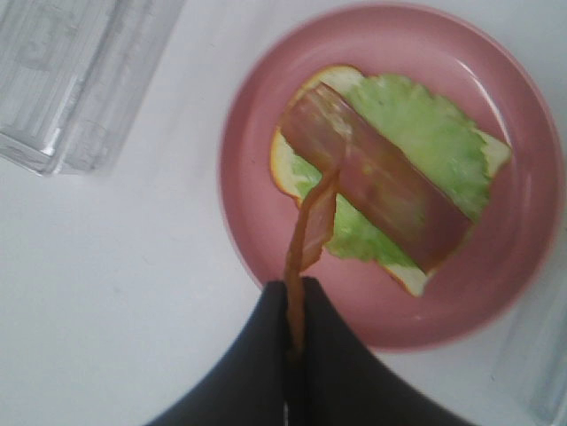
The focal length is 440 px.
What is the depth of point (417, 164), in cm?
27.3
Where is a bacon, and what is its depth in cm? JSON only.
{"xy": [325, 132], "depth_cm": 26.6}
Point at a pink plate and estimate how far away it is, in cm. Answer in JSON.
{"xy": [422, 43], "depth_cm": 29.4}
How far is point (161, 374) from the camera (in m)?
0.31
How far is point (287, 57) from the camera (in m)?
0.29
